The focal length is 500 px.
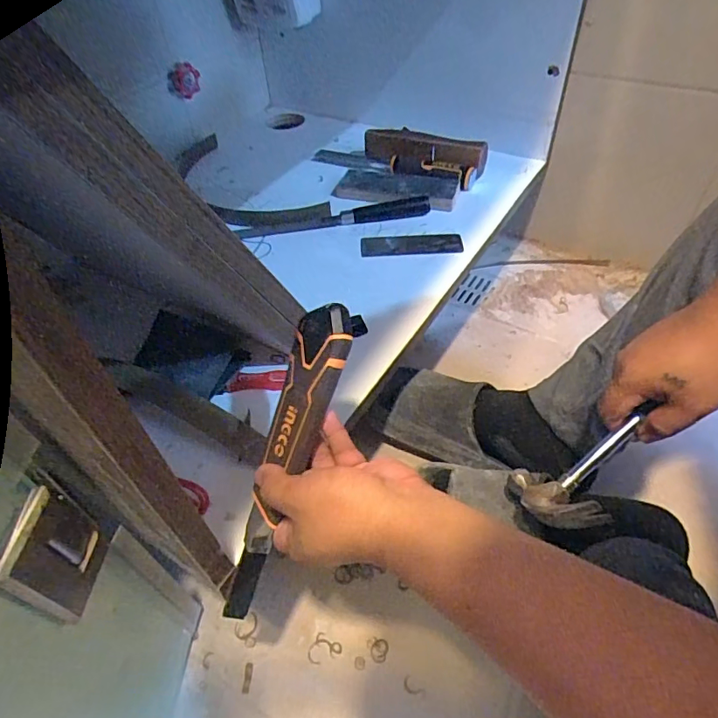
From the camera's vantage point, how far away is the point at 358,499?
0.984 feet

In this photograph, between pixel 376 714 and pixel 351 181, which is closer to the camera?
pixel 376 714

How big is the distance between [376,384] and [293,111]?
756 mm

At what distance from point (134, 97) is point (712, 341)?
0.92 m

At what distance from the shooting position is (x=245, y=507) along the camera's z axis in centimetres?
43.2

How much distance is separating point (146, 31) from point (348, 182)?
373 millimetres

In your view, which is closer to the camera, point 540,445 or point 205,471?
point 205,471

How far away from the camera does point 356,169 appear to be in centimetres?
81.8

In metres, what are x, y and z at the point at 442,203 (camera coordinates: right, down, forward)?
(0.122, -0.227, 0.730)

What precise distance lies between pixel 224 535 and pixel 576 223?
0.77m

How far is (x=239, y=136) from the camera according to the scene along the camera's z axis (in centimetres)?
93.8

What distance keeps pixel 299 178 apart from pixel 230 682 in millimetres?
708

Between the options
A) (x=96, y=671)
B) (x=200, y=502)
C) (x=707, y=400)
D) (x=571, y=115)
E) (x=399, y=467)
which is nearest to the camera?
(x=399, y=467)

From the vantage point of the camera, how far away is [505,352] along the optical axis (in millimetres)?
758

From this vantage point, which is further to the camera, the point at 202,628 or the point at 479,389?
the point at 479,389

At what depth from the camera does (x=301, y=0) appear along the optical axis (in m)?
0.81

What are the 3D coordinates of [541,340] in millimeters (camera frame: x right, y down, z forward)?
(284, -29, 772)

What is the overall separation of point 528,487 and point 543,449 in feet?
0.41

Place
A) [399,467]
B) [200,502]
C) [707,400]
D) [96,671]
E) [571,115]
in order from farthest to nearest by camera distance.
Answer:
1. [571,115]
2. [96,671]
3. [200,502]
4. [707,400]
5. [399,467]

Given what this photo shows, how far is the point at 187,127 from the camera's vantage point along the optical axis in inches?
35.43

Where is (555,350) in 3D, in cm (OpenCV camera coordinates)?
(29.7, -1.3, 75.4)

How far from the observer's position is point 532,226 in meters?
0.90

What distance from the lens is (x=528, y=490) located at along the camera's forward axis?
44.1 cm
